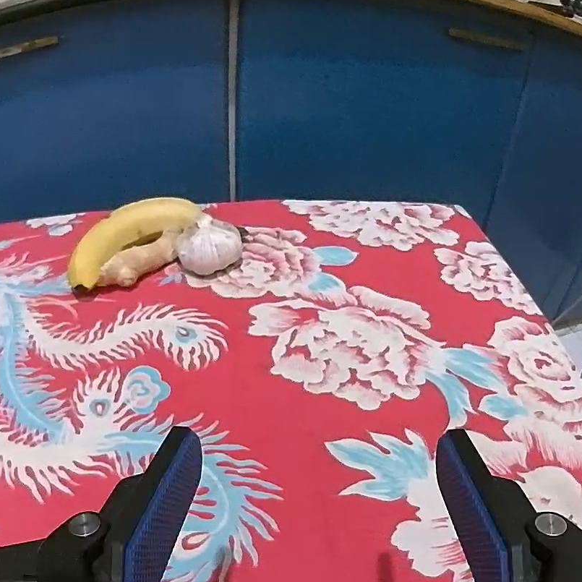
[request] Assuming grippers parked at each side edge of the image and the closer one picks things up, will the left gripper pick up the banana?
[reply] Yes.
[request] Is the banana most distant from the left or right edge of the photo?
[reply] Right.
